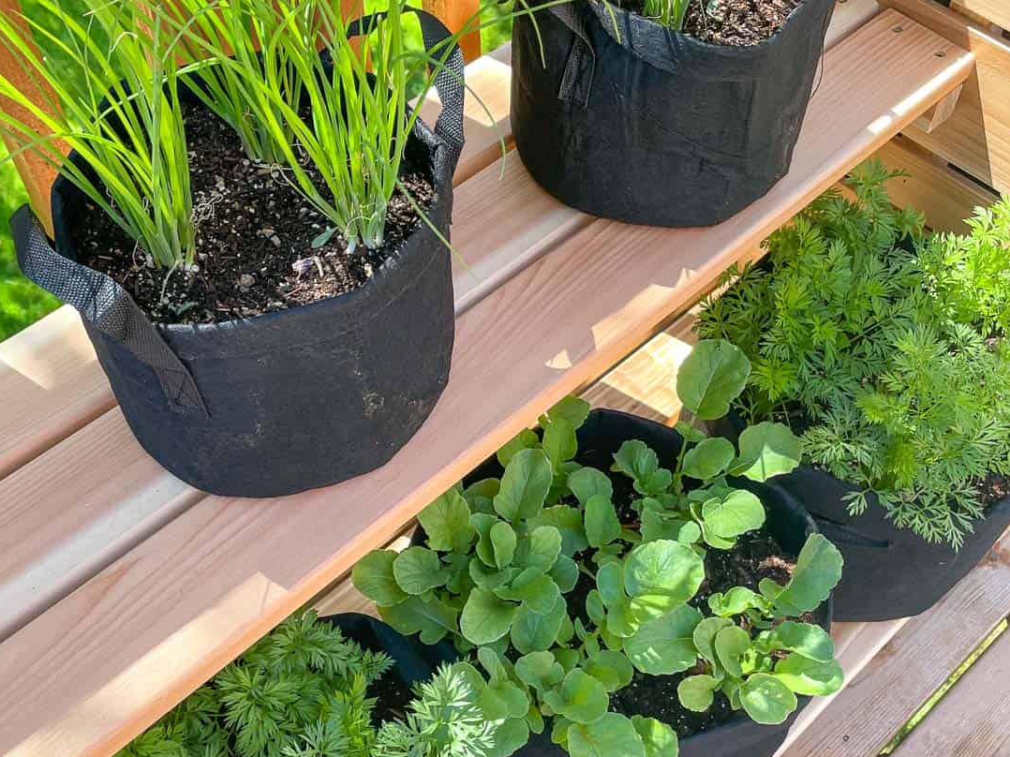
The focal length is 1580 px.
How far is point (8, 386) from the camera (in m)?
1.00
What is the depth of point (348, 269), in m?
0.88
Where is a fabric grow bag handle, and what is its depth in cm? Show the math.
Location: (102, 307)
Opposite edges: (9, 221), (207, 407)
Size in pixels = sqrt((207 - 9)^2 + (407 - 221)^2) = 272 px
True size ≈ 14.0 cm
Depth = focal length * true size / size in pixels = 1580 * 14.0 / 272 = 81.3 cm
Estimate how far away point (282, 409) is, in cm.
87.2
